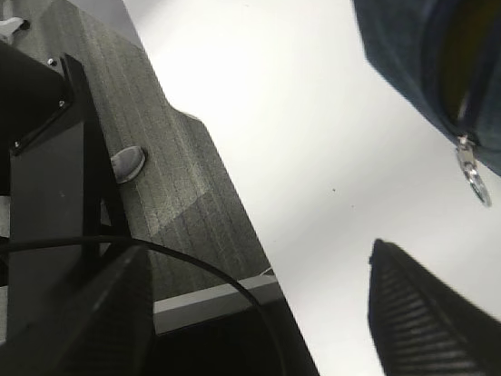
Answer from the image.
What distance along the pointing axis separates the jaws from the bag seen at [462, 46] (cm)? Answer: 7.1 cm.
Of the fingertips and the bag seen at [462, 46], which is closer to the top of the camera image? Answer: The bag seen at [462, 46].
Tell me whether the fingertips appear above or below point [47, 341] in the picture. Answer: Above.
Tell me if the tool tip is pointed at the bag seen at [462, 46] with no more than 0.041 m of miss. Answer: No.
